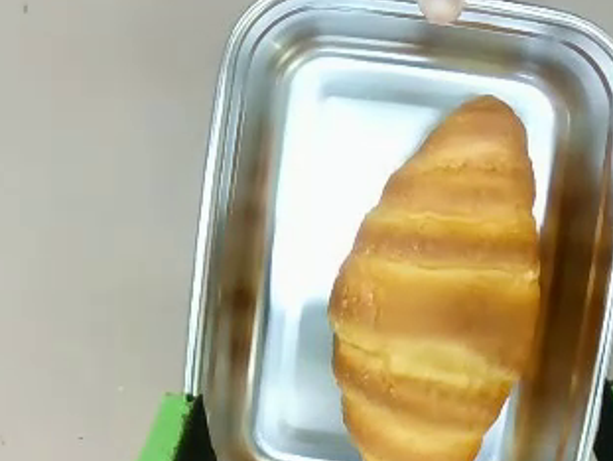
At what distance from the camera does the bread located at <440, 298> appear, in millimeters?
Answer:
215
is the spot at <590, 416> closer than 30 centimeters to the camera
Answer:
yes
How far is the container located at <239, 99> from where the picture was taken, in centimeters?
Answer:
21.3
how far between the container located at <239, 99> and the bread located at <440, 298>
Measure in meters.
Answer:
0.086
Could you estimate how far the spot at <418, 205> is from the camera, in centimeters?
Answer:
22.6
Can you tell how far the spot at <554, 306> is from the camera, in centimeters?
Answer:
23.6
